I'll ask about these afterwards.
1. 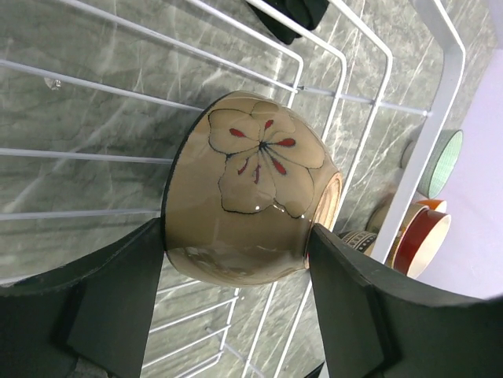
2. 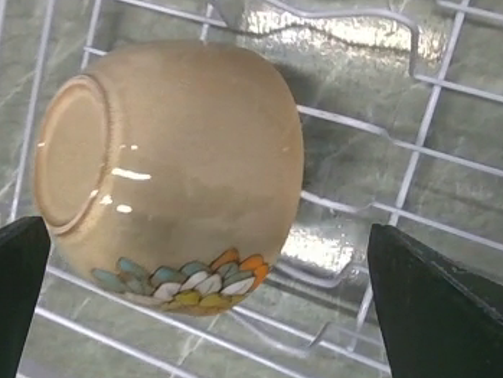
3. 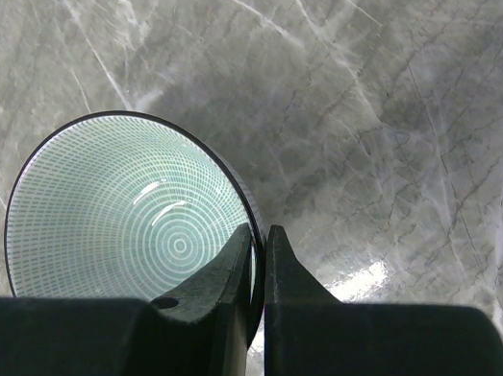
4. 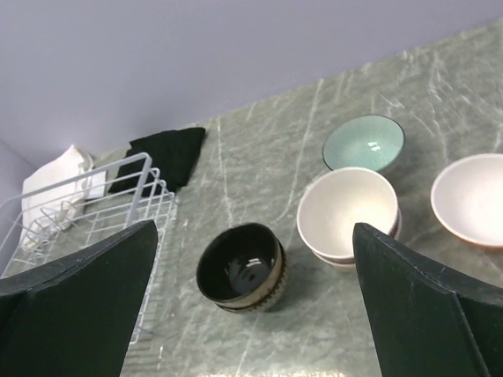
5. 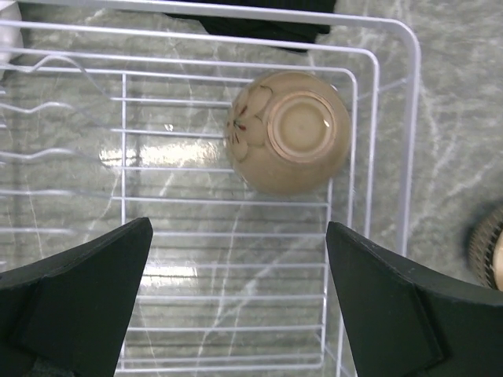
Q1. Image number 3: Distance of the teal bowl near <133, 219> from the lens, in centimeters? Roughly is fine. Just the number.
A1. 19

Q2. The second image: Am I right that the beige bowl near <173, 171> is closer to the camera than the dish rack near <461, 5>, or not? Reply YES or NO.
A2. YES.

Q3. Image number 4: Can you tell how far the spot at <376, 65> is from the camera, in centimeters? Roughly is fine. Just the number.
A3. 65

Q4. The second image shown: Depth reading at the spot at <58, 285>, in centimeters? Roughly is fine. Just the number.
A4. 34

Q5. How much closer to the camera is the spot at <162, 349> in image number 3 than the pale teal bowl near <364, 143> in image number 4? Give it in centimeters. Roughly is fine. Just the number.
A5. 46

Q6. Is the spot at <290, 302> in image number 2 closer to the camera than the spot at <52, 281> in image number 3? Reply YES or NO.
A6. NO.

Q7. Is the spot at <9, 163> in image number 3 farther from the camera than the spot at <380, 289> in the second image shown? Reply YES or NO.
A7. YES.

